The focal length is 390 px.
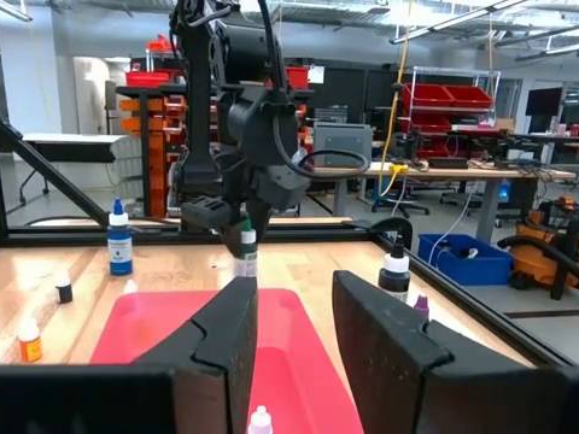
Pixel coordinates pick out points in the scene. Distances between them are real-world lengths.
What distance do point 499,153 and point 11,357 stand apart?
371.7 centimetres

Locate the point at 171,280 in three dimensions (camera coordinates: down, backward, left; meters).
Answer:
(0.095, -0.572, 0.177)

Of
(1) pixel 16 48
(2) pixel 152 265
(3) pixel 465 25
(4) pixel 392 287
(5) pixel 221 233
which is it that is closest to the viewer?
(4) pixel 392 287

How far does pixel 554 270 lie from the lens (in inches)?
95.06

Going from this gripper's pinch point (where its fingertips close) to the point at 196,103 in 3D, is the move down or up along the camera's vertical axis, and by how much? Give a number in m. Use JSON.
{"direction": "up", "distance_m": 0.208}

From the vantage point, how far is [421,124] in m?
3.473

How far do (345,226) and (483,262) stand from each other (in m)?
1.976

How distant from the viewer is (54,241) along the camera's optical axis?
2.215 ft

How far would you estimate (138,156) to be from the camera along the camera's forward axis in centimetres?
257.8

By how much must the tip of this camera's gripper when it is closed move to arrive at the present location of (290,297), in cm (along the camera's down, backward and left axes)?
(6.3, -29.1, 0.2)

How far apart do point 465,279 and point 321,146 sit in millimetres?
1221

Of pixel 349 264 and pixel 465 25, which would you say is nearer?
pixel 349 264

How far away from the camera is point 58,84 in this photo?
4.354m

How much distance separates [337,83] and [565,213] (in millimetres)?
2478

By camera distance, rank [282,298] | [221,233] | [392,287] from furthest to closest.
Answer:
[221,233] > [392,287] > [282,298]

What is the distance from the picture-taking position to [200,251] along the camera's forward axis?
2.281ft

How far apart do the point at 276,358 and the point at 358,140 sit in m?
2.076

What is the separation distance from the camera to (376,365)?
0.078 m

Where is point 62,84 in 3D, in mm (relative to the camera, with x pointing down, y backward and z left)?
(-1569, -4381, 2700)

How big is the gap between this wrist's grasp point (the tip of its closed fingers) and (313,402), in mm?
274

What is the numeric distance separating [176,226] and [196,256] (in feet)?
0.462

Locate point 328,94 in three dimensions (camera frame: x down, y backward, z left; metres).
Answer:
(-1.293, -4.154, -0.405)

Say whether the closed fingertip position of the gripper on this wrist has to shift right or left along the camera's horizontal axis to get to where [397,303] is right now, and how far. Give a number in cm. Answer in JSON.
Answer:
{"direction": "right", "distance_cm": 2.1}

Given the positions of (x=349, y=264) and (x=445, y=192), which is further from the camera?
(x=445, y=192)

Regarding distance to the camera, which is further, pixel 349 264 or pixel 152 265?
pixel 349 264

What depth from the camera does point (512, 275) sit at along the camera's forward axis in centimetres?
254.2

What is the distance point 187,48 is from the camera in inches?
23.49
